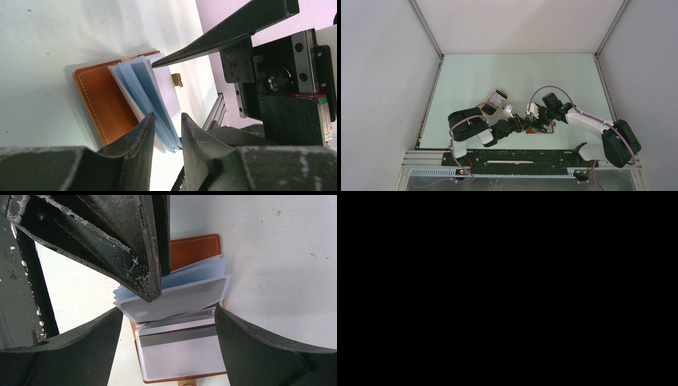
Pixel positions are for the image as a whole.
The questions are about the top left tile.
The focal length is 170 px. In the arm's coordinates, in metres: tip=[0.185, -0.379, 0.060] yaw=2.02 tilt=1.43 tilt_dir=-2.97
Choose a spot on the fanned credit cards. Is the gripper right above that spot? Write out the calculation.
Fanned credit cards: pixel (145, 85)
Where the gripper would land: (125, 122)
Error right in the image ≈ -0.007 m (measured parallel to the ground, though from here the point appears right of the landing spot)
Error up in the image ≈ 0.031 m
Image right, in the arm's axes = (cos(yaw), sin(yaw)) = (cos(2.02), sin(2.02)) = (-0.434, 0.901)
Image up, in the arm's axes = (-sin(yaw), cos(yaw)) = (-0.901, -0.434)
Move = error right · image right + error up · image up = -0.007 · (-0.434, 0.901) + 0.031 · (-0.901, -0.434) = (-0.025, -0.020) m
Goal = tip + move = (0.185, -0.379) + (-0.025, -0.020) = (0.160, -0.399) m
Distance to move = √((-0.025)² + (-0.020)²) = 0.032 m
Lined up (within 0.02 m)? 0.032 ≥ 0.02, so no
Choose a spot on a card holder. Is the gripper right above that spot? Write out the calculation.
Card holder: pixel (101, 101)
Where the gripper would land: (125, 122)
Error right in the image ≈ -0.033 m
Error up in the image ≈ 0.012 m
Image right, in the arm's axes = (cos(yaw), sin(yaw)) = (cos(2.02), sin(2.02)) = (-0.434, 0.901)
Image up, in the arm's axes = (-sin(yaw), cos(yaw)) = (-0.901, -0.434)
Move = error right · image right + error up · image up = -0.033 · (-0.434, 0.901) + 0.012 · (-0.901, -0.434) = (0.004, -0.035) m
Goal = tip + move = (0.185, -0.379) + (0.004, -0.035) = (0.189, -0.414) m
Distance to move = √(0.004² + (-0.035)²) = 0.035 m
Lined up (within 0.02 m)? 0.035 ≥ 0.02, so no
